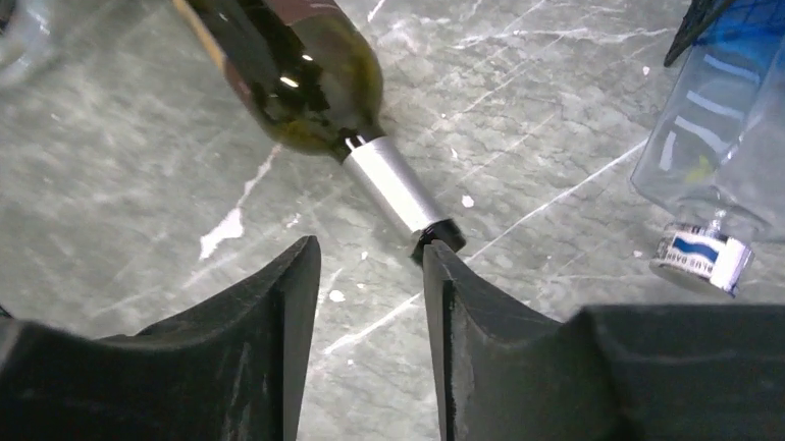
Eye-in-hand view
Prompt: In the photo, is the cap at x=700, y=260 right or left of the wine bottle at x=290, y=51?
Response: right

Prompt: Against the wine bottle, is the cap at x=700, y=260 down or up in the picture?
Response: down

